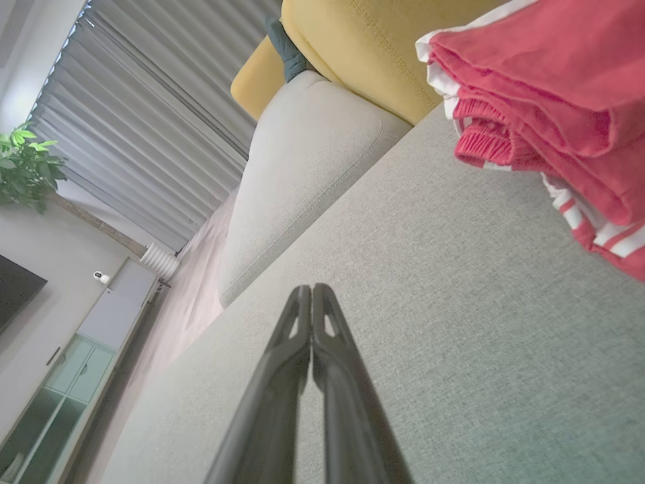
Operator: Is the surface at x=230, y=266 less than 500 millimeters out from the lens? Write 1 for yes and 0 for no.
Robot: 0
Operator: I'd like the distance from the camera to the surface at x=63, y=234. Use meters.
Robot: approximately 3.080 meters
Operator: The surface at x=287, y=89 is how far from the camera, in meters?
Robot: approximately 2.288 meters
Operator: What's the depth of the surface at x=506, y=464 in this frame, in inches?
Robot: approximately 5.5 inches
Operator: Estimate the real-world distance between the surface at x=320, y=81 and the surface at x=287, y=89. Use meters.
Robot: approximately 0.749 meters
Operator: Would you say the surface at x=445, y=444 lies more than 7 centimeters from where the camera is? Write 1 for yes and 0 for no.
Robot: 1
